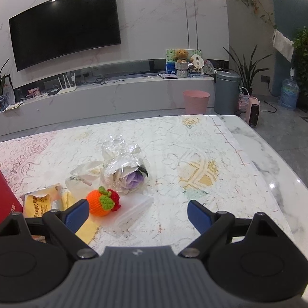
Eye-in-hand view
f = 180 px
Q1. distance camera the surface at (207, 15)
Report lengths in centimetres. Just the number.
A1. 140.5

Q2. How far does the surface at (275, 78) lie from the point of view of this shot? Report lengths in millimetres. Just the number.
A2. 1856

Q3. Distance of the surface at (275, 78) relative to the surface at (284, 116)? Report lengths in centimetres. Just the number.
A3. 65.2

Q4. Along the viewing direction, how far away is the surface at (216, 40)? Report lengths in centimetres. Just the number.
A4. 157.4

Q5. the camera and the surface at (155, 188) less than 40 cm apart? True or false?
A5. True.

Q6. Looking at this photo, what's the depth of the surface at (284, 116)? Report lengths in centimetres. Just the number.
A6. 164.1

